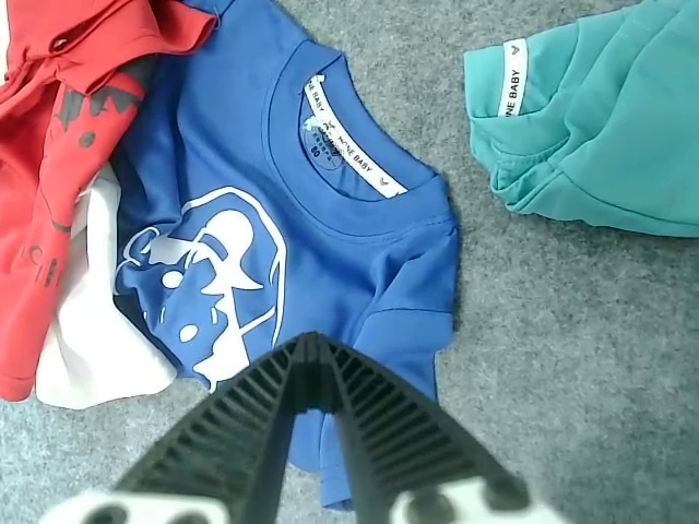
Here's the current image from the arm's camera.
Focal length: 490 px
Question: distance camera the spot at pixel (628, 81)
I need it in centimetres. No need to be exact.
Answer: About 21 cm.

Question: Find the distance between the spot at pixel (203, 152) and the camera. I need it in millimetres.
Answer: About 303 mm.

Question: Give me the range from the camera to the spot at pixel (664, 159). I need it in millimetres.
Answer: About 212 mm.

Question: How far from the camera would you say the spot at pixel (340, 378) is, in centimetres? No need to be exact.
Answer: About 11 cm.

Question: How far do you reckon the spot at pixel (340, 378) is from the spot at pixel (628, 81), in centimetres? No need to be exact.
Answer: About 19 cm.

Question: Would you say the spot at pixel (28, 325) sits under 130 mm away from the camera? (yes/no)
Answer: No.

